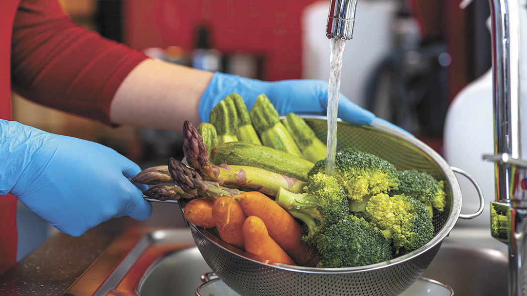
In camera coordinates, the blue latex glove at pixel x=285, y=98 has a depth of 74 centimeters.
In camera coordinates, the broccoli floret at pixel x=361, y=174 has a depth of 53 centimeters.
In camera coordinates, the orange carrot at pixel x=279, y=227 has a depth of 52 centimeters.
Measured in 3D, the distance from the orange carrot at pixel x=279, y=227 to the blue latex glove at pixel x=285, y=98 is 25 centimeters.
